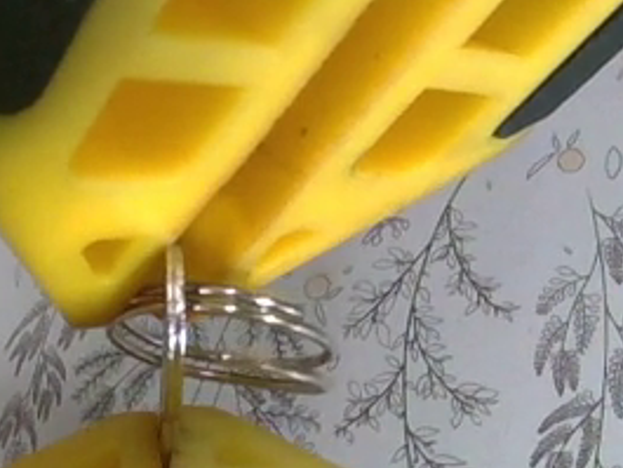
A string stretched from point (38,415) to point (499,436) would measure 16.1 centimeters.
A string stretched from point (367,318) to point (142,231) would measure 23.8 centimeters.
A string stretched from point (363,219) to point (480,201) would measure 22.6 centimeters.
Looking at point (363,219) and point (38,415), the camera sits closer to point (363,219).
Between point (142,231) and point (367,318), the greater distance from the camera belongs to point (367,318).
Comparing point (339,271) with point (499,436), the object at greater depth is point (339,271).
